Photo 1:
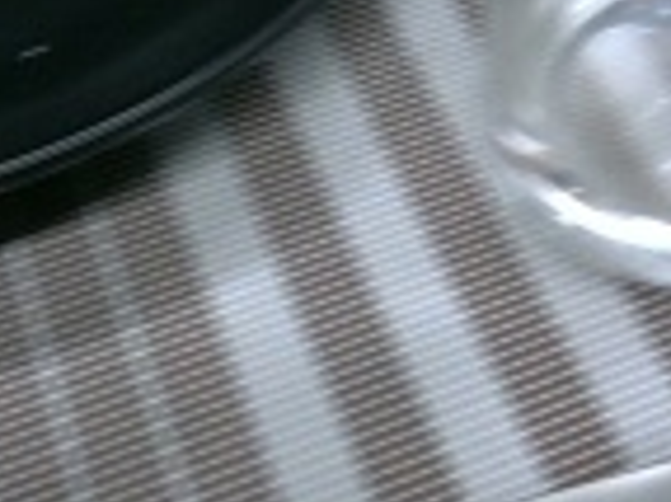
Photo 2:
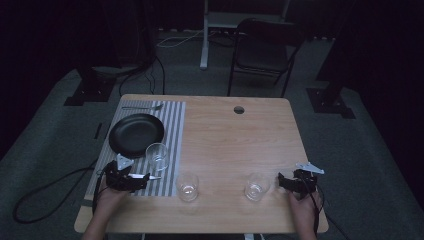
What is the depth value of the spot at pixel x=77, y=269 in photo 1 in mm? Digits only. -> 157
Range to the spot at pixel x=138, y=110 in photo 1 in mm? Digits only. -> 141
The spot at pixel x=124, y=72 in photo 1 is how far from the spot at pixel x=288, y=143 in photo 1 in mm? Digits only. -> 31
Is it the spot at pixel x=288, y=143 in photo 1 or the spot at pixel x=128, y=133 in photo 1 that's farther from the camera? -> spot at pixel x=288, y=143 in photo 1
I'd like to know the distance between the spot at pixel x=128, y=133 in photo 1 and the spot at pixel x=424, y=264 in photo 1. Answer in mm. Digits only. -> 47
